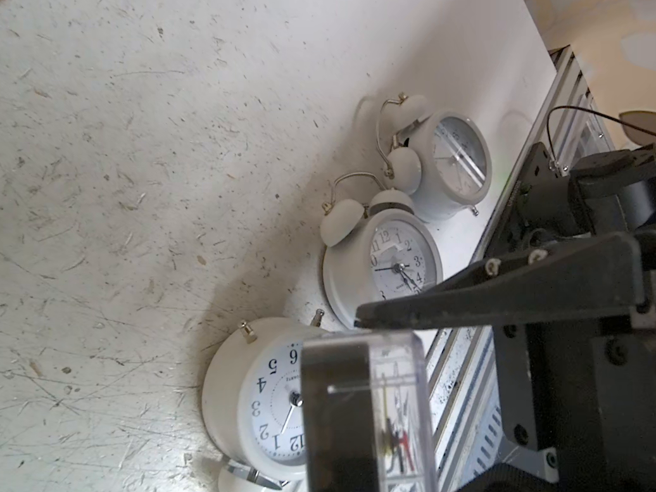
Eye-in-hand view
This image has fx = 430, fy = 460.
I'd like to know which is nearer the camera: pixel (541, 61) or pixel (137, 239).
Answer:
pixel (137, 239)
I'd like to know which is nearer the camera: pixel (2, 108) or pixel (195, 83).
Answer:
pixel (2, 108)
I'd like to know which is nearer the camera: pixel (542, 306) or pixel (624, 162).
Answer:
pixel (542, 306)
